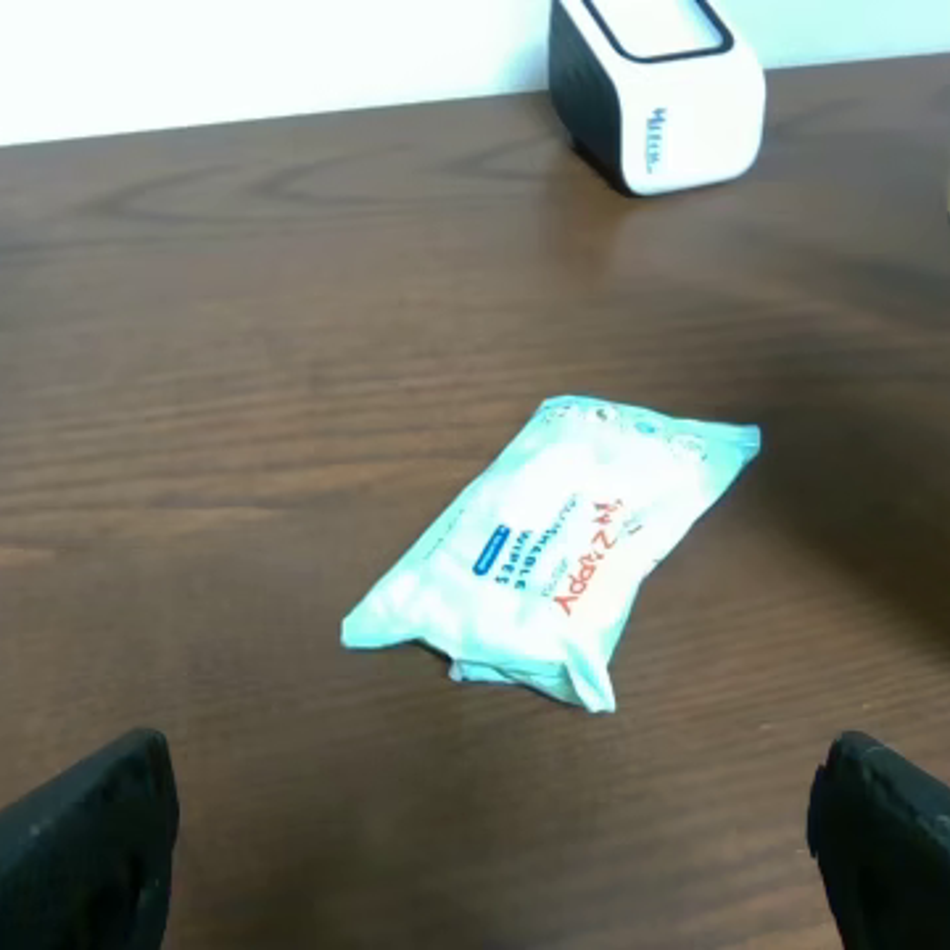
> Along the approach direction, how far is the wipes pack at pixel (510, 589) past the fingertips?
13.5 cm more.
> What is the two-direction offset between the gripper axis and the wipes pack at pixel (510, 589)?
Go 0.7 cm to the right and 6.4 cm down.
